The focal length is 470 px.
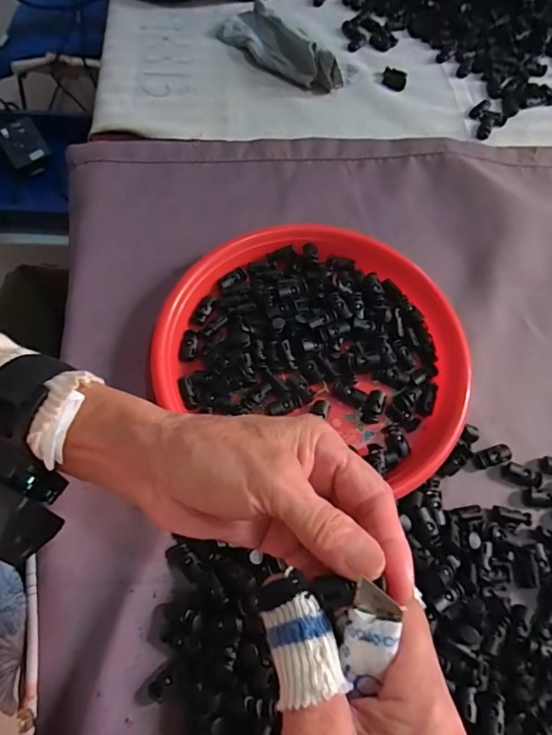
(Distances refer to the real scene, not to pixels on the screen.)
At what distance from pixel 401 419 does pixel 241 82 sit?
0.443 meters

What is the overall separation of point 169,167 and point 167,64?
174 millimetres

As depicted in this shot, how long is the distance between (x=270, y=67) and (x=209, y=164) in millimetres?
169

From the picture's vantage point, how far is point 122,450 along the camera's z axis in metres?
0.216

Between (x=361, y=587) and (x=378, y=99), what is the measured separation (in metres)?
0.559

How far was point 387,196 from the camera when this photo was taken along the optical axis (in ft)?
1.630

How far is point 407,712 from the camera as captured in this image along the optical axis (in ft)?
0.545

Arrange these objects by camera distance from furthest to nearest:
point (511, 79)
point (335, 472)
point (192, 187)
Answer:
1. point (511, 79)
2. point (192, 187)
3. point (335, 472)

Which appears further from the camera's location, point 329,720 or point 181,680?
point 181,680

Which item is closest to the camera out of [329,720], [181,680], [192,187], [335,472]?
[329,720]

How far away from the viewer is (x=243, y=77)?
1.855 feet

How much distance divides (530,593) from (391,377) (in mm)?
188

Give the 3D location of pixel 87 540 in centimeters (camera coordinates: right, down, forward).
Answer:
(-14.0, 12.8, 34.9)

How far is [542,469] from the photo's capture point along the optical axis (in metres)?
0.395

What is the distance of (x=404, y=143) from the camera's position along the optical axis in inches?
20.61

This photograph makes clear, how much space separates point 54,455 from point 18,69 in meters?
1.047

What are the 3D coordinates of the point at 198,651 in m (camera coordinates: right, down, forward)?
(-0.052, 0.190, 0.319)

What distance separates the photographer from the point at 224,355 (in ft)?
1.294

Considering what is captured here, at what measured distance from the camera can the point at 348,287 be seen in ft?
1.414

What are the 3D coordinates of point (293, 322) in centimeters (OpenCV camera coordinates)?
(1.4, -3.9, 40.8)

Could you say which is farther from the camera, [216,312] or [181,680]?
[216,312]

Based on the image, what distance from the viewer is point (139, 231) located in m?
0.468

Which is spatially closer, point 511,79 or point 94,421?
point 94,421
